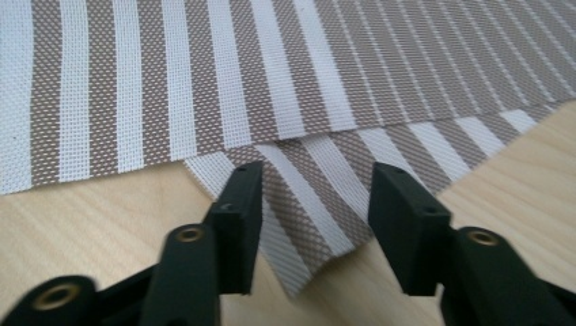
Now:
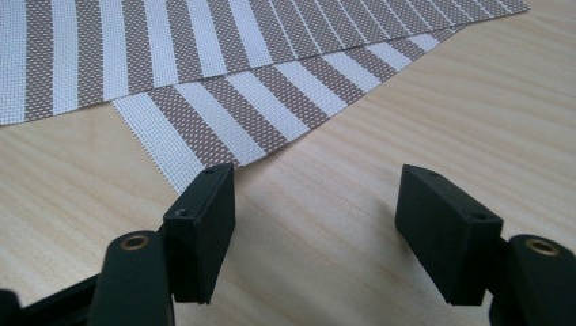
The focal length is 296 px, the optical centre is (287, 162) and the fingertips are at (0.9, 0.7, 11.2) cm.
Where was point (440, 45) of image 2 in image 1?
[536, 126]
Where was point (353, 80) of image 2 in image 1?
[441, 162]
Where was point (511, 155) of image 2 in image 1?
out of view
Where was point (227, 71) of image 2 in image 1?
[306, 133]
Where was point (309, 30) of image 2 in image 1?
[398, 98]
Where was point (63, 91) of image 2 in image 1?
[128, 151]
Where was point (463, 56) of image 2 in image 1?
[562, 142]
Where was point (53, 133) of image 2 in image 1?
[122, 199]
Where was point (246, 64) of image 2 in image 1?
[327, 126]
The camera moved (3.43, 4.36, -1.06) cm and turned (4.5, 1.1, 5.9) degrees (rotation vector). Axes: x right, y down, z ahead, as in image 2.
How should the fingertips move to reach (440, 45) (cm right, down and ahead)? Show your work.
In image 1: (536, 126)
Lens distortion: small
Corrected for the turn = (536, 126) rotated by (-4.5, -1.1, -5.9) degrees = (520, 125)
Disparity in x = 520 − 440 = 80 px
Pixels from centre = 520 − 287 = 233 px
Depth = (focal length × move right − pixels from centre × move ahead) ÷ disparity = (296 × 3.43 − 233 × (-1.06)) ÷ 80 = (1015.28 − (-246.98)) ÷ 80 = 1262.26 ÷ 80 = 15.8 cm
Right of the camera = (x − centre x) × depth ÷ focal length = (440 − 287) × 15.8 ÷ 296 = 8.2 cm
Down from the camera = (y − centre y) × depth ÷ focal length = (45 − 162) × 15.8 ÷ 296 = -6.2 cm
From the fingertips = (right, down, depth) − fingertips = (8.2, -6.2, 15.8) − (0.9, 0.7, 11.2) = (7.3, -6.9, 4.6) cm
Between the fingers? no
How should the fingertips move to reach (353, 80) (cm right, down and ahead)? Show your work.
In image 1: (441, 162)
Lens distortion: small
Corrected for the turn = (441, 162) rotated by (-4.5, -1.1, -5.9) degrees = (434, 170)
Disparity in y = 170 − 80 = 90 px
Pixels from centre = 170 − 162 = 8 px
Depth = (focal length × move down − pixels from centre × move ahead) ÷ disparity = (296 × 4.36 − 8 × (-1.06)) ÷ 90 = (1290.56 − (-8.48)) ÷ 90 = 1299.04 ÷ 90 = 14.4 cm
Right of the camera = (x − centre x) × depth ÷ focal length = (353 − 287) × 14.4 ÷ 296 = 3.2 cm
Down from the camera = (y − centre y) × depth ÷ focal length = (80 − 162) × 14.4 ÷ 296 = -4.0 cm
From the fingertips = (right, down, depth) − fingertips = (3.2, -4.0, 14.4) − (0.9, 0.7, 11.2) = (2.3, -4.7, 3.2) cm
Between the fingers? no
